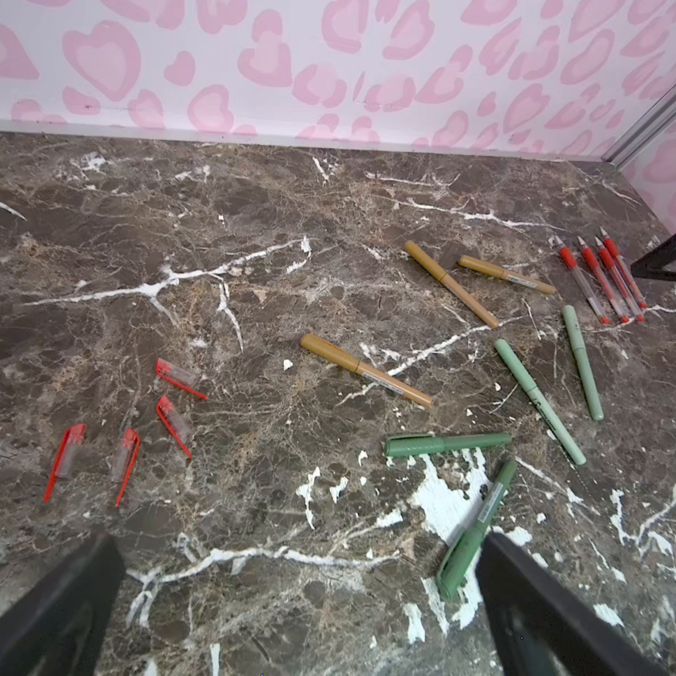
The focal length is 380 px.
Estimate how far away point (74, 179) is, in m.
0.39
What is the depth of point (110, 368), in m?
0.31
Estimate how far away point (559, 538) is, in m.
0.34
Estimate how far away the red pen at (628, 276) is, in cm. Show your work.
Actual span: about 13.4 cm
Endpoints: (600, 228), (646, 308)
Apparent span = sqrt((646 - 600)^2 + (308 - 228)^2) = 92 px
Depth = focal length * actual span / apparent span = 380 * 13.4 / 92 = 55.3 cm
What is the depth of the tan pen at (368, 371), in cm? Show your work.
Actual span: about 13.9 cm
Endpoints: (302, 338), (432, 403)
Apparent span = sqrt((432 - 302)^2 + (403 - 338)^2) = 145 px
Depth = focal length * actual span / apparent span = 380 * 13.9 / 145 = 36.4 cm
